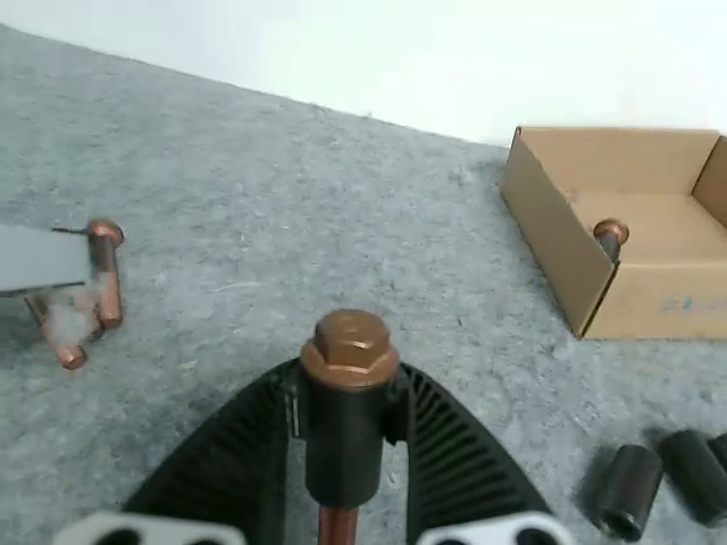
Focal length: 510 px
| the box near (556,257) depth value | 0.295 metres |
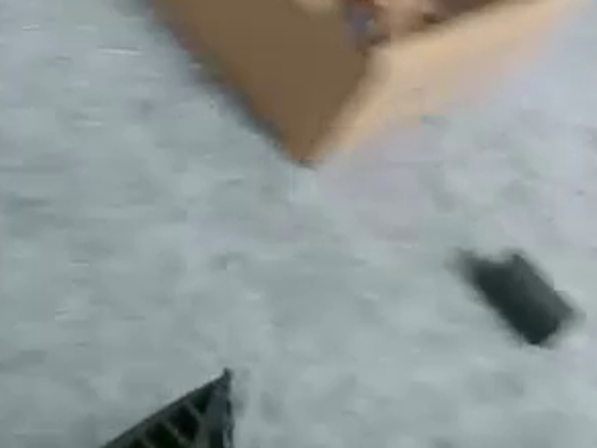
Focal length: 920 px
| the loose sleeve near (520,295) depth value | 0.315 metres |
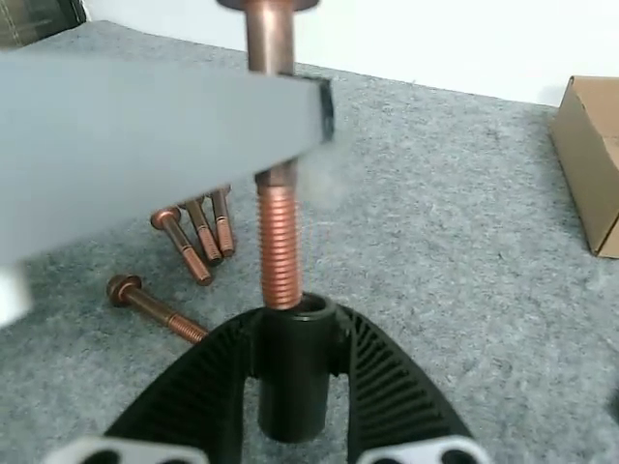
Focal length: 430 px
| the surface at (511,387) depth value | 0.212 metres |
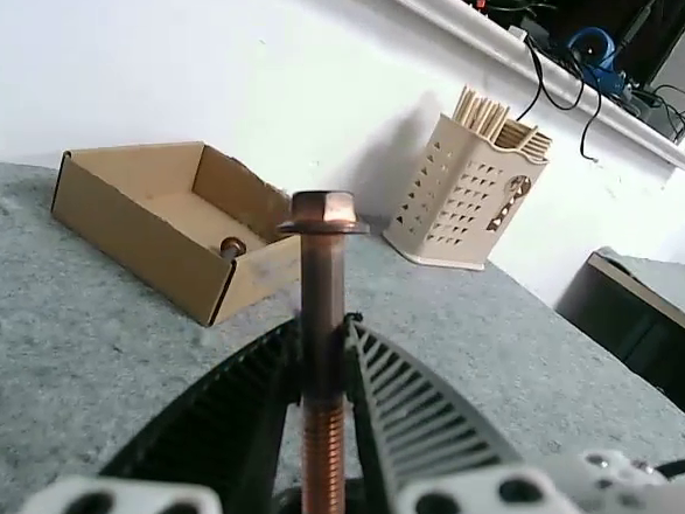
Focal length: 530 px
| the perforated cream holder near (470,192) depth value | 0.570 metres |
